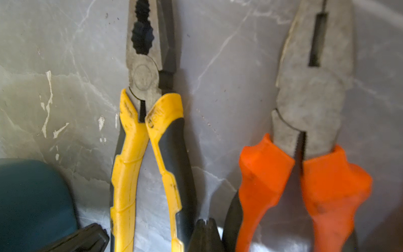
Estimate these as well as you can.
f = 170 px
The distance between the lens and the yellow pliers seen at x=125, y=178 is 106mm.
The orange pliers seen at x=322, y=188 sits 59mm from the camera.
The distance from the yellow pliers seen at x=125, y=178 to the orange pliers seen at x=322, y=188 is 102mm.
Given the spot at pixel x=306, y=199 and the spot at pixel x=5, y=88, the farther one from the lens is the spot at pixel x=5, y=88.
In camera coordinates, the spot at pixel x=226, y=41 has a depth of 88mm.
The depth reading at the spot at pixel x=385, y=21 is 64mm.
